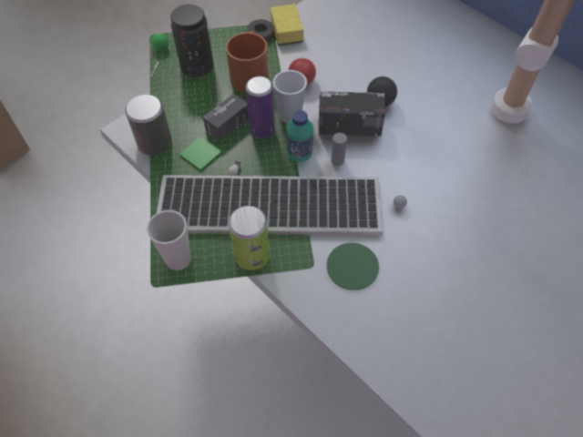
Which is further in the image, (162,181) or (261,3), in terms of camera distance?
(261,3)

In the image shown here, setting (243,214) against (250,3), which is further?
(250,3)

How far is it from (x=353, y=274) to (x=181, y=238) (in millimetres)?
316

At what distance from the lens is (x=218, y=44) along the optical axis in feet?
4.614

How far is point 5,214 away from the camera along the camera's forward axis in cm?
198.4

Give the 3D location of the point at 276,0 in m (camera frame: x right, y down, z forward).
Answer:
(-0.066, -0.958, 2.576)

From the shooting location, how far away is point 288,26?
1379 mm

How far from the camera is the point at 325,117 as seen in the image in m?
1.206

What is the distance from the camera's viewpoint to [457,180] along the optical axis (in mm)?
1183

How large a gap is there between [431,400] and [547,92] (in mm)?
765

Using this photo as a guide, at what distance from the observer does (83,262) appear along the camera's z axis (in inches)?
74.08

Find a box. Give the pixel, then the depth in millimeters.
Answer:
(351, 113), 1192 millimeters

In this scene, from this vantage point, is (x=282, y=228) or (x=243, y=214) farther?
(x=282, y=228)

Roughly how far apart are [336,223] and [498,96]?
1.552ft

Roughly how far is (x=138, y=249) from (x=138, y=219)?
116 millimetres

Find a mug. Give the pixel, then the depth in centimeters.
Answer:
(246, 51), 132.8 centimeters

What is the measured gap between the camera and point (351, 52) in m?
1.387

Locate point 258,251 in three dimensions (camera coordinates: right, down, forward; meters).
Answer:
(-0.058, 0.058, 1.023)

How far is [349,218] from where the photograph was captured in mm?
1117
